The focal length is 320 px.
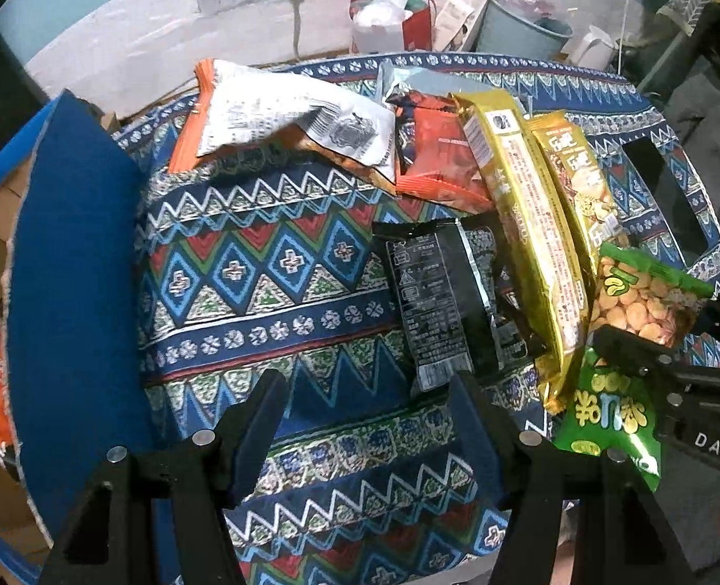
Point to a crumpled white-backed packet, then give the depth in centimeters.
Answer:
(290,114), 14.9 centimeters

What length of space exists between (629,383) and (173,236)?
282mm

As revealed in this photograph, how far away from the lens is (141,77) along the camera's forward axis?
1.789 feet

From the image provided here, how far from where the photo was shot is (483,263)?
16.6cm

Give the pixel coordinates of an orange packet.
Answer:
(435,159)

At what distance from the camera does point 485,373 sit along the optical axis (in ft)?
0.521

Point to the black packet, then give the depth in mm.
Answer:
(440, 305), 165 mm

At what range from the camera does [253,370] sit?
0.553 ft

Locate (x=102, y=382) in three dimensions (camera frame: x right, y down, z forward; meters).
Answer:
(-0.140, 0.049, 0.126)

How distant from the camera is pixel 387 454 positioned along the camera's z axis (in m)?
0.167

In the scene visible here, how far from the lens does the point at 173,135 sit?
0.199m

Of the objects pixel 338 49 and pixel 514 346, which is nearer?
pixel 514 346

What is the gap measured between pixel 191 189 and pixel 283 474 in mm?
191

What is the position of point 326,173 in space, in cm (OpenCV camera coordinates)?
(-2.4, -8.5, 21.4)

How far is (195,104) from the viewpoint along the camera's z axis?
15.8cm

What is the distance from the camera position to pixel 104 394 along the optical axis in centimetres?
12.4

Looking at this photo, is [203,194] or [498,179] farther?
[203,194]

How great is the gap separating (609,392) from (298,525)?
0.187 meters

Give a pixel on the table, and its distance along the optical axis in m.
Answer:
(263,263), 0.190 m

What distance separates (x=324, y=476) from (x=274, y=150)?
0.220m

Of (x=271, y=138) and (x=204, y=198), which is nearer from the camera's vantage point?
(x=271, y=138)
